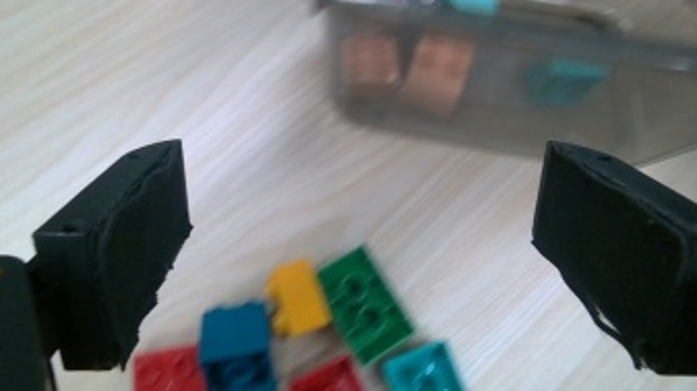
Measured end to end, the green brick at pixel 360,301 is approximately 0.048 meters.
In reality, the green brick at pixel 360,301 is 0.031 meters wide.
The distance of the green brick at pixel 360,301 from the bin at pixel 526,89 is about 0.124 meters.
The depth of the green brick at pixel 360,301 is 0.219 meters.
